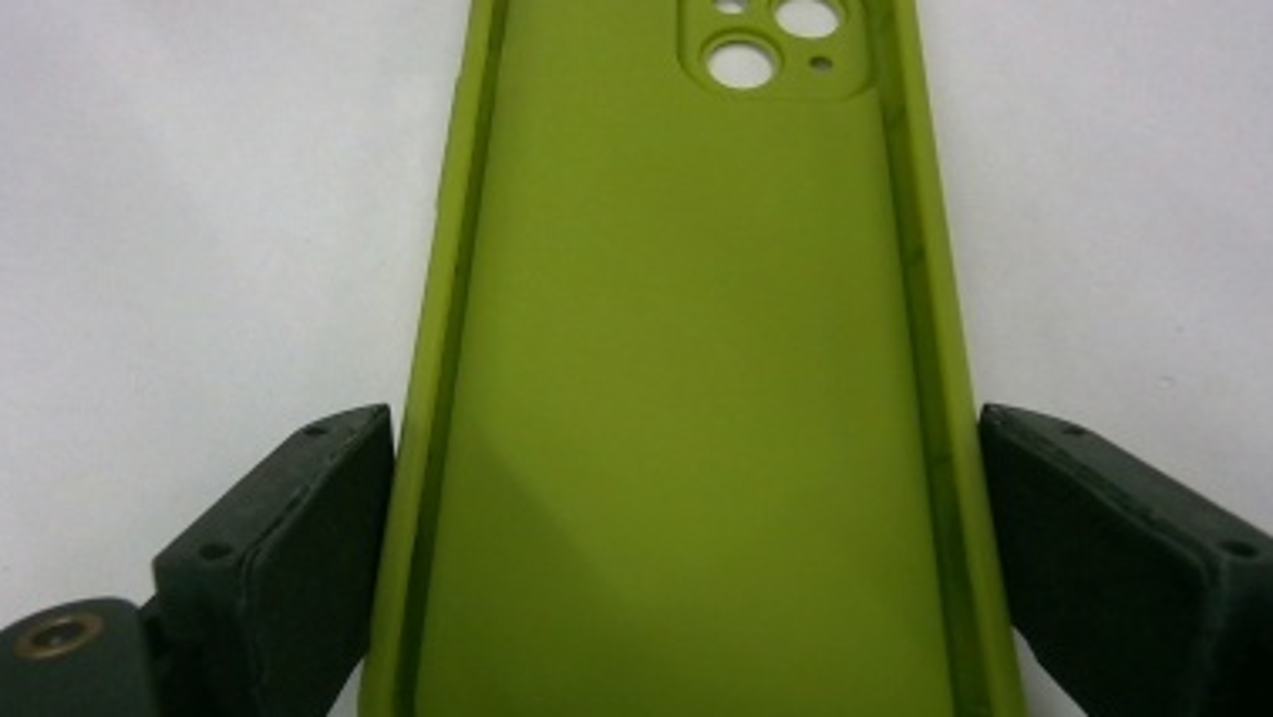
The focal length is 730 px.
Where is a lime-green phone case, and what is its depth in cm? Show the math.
Position in the image: (692, 621)
Endpoints: (409, 400), (971, 400)
Size in pixels = 971 - 409 = 562 px
Real size ≈ 6.6 cm
Depth = focal length × real size / size in pixels = 730 × 6.6 / 562 = 8.6 cm
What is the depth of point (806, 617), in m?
0.081
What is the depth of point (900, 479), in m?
0.087
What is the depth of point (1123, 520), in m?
0.066
